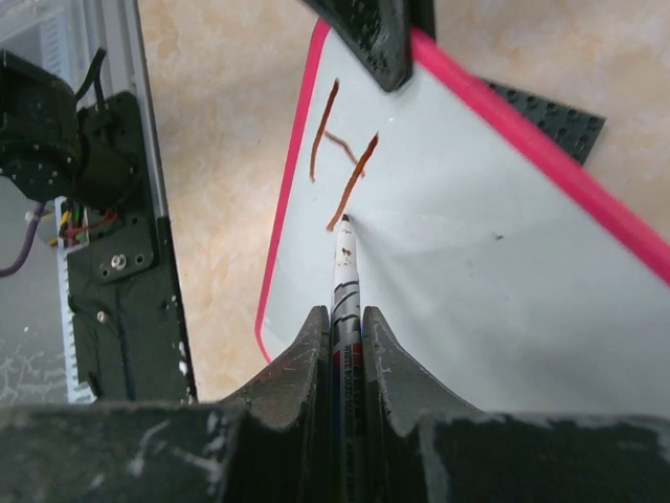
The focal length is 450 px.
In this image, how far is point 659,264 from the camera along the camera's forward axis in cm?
10.0

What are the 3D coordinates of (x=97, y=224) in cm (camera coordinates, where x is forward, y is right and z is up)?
(45.4, -23.0, 2.6)

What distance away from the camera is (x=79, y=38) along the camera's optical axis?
53.8cm

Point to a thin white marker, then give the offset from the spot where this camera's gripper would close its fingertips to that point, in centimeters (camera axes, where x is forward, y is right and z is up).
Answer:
(345,275), offset (0.6, -0.2, 1.3)

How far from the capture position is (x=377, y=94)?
0.150m

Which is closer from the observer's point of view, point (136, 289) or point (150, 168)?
point (136, 289)

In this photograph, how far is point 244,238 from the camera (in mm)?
416

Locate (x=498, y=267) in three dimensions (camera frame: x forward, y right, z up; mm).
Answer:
(137, 51, -5)

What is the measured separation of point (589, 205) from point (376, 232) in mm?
84

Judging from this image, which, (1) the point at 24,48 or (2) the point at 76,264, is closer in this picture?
(2) the point at 76,264

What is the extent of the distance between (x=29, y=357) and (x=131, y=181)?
0.200 m

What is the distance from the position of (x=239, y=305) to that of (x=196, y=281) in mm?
52

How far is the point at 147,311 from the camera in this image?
429mm

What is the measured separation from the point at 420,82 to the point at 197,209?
1.126 ft

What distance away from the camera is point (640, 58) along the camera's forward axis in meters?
0.333

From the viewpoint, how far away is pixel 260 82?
17.56 inches

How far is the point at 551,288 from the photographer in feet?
0.412
